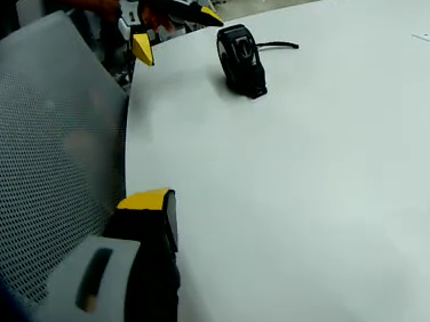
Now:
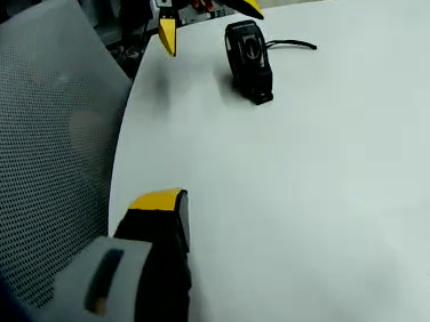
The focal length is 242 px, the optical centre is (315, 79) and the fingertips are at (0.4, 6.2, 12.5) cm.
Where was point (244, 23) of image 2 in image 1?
[234, 27]
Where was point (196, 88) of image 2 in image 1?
[191, 92]
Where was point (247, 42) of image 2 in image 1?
[240, 43]
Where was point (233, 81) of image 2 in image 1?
[227, 81]
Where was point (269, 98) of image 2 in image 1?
[264, 91]
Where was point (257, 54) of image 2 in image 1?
[250, 53]
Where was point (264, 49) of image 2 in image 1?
[255, 49]
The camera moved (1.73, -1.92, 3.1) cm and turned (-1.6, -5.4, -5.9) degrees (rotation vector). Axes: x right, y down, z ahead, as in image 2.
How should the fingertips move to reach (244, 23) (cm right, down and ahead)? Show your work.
Same point in image 1: (234, 27)
Lens distortion: small
Corrected for the turn = (234, 27) rotated by (1.6, 5.4, 5.9) degrees = (264, 15)
Shift in x = 264 - 244 = 20 px
Pixels from centre = 264 - 315 = -51 px
Depth = (focal length * move right - pixels from centre * move ahead) / shift = (242 * 1.73 - (-51) * 3.1) / 20 = (418.66 - (-158.1)) / 20 = 576.76 / 20 = 28.8 cm
Right of the camera: about -8.9 cm
Down from the camera: about -7.0 cm
Offset = (right, down, depth) - fingertips = (-8.9, -7.0, 28.8) - (0.4, 6.2, 12.5) = (-9.3, -13.2, 16.3) cm
Between the fingers? no
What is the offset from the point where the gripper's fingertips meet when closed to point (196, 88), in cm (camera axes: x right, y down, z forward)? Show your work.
Same point in image 1: (191, 92)
Lens distortion: significant, but it mostly cancels in the depth
Corrected for the turn = (191, 92) rotated by (1.6, 5.4, 5.9) degrees = (218, 74)
Shift in x = 218 - 196 = 22 px
Pixels from centre = 218 - 315 = -97 px
Depth = (focal length * move right - pixels from centre * move ahead) / shift = (242 * 1.73 - (-97) * 3.1) / 22 = (418.66 - (-300.7)) / 22 = 719.36 / 22 = 32.7 cm
Right of the camera: about -17.6 cm
Down from the camera: about 1.4 cm
Offset = (right, down, depth) - fingertips = (-17.6, 1.4, 32.7) - (0.4, 6.2, 12.5) = (-18.0, -4.8, 20.2) cm
Between the fingers? no
